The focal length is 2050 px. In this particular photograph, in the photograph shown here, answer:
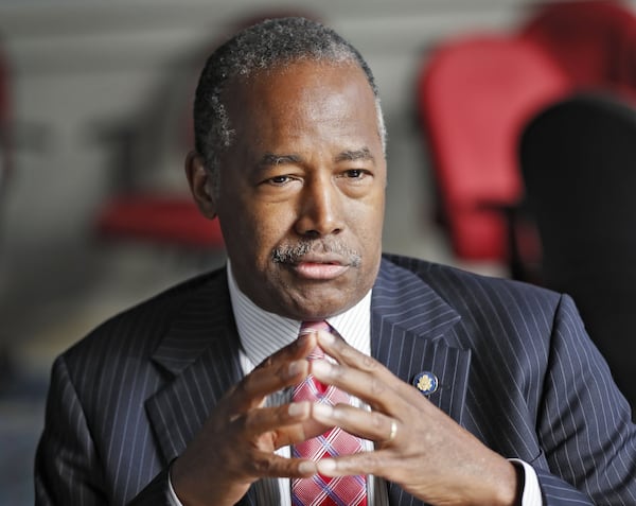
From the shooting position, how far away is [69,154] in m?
9.76

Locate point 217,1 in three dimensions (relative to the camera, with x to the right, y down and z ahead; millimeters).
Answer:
(-451, -1132, 9234)

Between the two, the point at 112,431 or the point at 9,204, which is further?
the point at 9,204

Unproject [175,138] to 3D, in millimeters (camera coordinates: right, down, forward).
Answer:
(-663, -532, 9531)

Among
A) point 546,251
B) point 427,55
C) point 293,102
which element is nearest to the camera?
point 293,102

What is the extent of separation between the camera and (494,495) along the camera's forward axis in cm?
241

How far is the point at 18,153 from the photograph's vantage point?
9797 mm

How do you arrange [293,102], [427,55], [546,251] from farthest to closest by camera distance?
1. [427,55]
2. [546,251]
3. [293,102]

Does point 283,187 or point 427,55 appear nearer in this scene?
point 283,187

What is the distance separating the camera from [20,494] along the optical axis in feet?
20.4

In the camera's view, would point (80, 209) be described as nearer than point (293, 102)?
No

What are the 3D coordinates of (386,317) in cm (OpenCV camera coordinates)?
(10, 9, 299)

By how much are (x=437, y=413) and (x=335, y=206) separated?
42cm

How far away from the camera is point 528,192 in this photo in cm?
526

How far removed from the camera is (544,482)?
252 centimetres

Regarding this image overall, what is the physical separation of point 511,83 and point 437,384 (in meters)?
5.27

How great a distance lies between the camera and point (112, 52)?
9.45m

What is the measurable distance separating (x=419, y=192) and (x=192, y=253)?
1.05 metres

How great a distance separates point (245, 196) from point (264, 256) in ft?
0.35

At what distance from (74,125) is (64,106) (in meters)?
0.11

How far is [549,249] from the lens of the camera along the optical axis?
16.6ft

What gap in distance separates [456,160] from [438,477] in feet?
17.4

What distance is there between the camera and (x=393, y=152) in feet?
29.5
